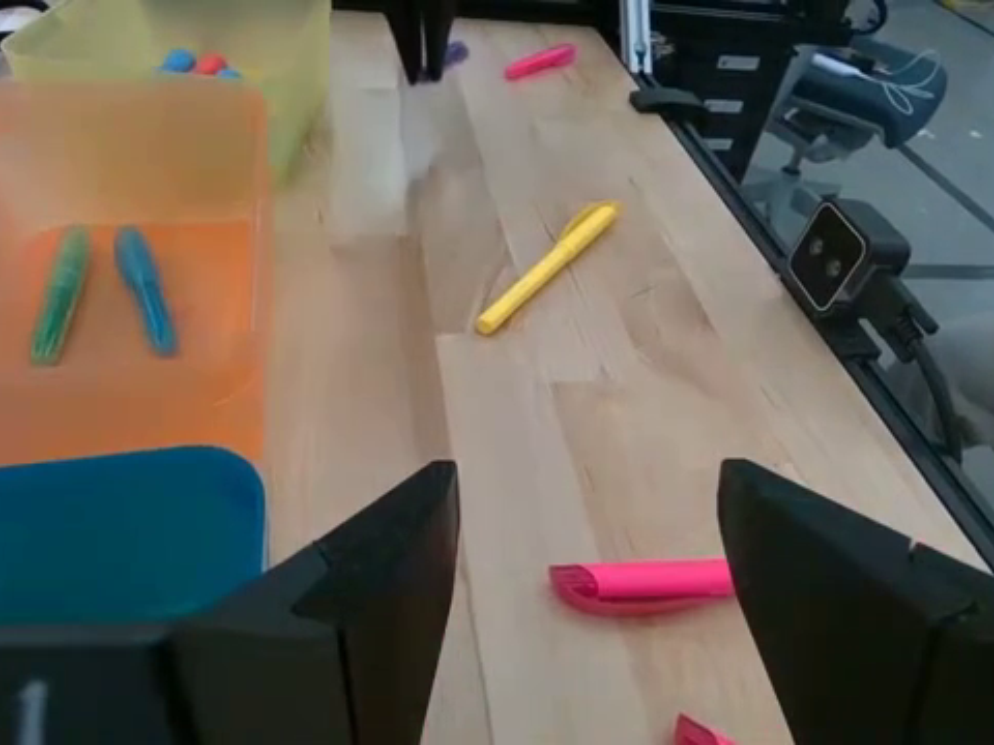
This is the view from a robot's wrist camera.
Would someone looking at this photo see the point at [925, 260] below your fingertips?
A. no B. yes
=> A.
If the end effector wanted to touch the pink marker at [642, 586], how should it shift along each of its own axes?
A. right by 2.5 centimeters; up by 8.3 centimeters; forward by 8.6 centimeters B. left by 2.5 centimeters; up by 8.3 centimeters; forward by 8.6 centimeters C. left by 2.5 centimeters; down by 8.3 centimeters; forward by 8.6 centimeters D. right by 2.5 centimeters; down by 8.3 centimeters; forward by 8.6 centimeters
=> D.
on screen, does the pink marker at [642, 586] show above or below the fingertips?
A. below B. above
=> A.
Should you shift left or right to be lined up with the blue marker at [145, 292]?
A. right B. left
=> B.
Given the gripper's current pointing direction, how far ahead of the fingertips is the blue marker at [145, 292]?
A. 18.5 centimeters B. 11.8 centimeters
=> A.
